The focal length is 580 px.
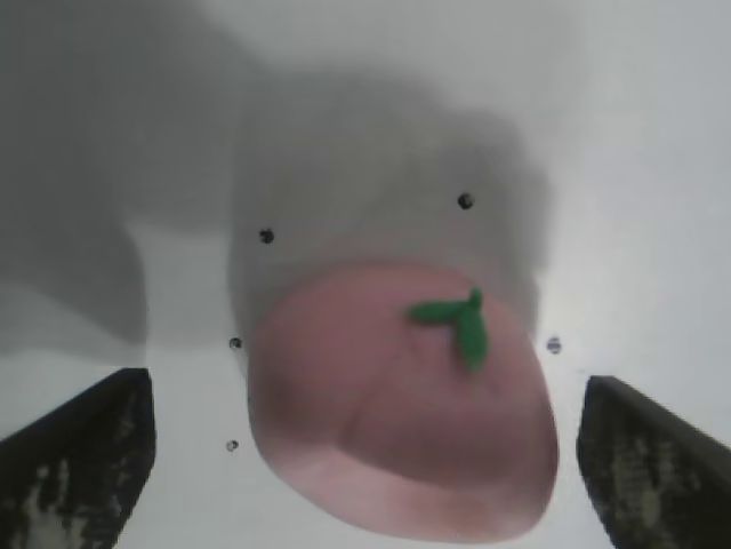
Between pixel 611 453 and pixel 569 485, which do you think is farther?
pixel 569 485

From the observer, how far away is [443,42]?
128mm

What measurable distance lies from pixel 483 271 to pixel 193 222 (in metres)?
0.070

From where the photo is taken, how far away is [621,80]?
13.4cm

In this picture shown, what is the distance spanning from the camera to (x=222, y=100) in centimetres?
12.9

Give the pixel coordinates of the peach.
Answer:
[400,418]

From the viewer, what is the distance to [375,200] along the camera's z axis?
0.447ft

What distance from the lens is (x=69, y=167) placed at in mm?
132

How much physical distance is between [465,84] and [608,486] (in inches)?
3.42

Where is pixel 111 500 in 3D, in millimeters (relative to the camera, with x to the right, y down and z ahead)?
(-45, 42, 103)

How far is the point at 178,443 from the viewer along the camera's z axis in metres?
0.151

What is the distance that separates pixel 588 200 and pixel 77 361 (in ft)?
0.425

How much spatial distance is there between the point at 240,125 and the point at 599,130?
82mm

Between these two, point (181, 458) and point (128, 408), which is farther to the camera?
point (181, 458)

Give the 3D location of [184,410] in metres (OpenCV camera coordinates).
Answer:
(-0.047, 0.037, 0.149)

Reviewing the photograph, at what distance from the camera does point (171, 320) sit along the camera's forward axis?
0.468ft

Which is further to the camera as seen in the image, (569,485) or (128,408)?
(569,485)

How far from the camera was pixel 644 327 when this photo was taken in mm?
149
